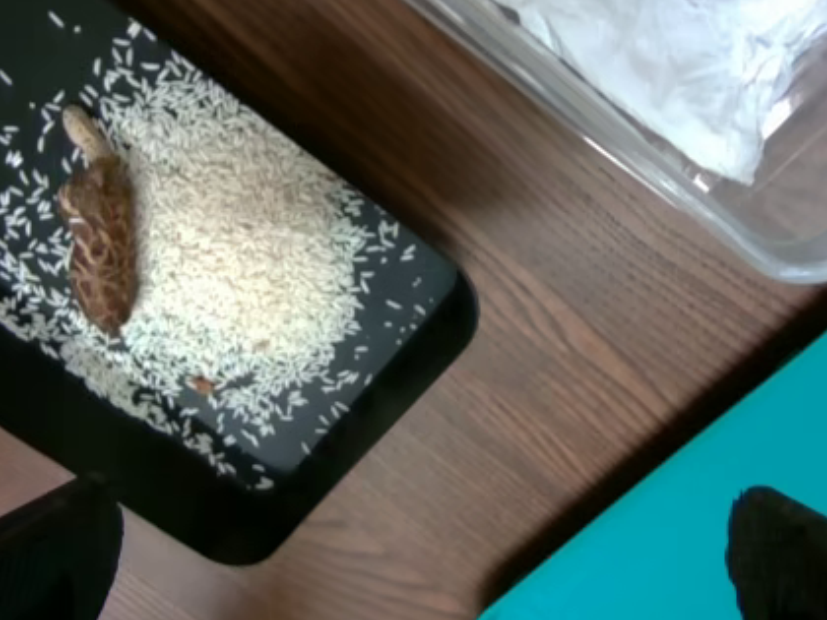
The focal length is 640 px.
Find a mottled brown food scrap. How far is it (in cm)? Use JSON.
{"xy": [95, 193], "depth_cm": 25.1}
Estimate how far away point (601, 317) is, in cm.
27.6
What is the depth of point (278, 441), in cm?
31.2
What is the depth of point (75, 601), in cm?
8.4
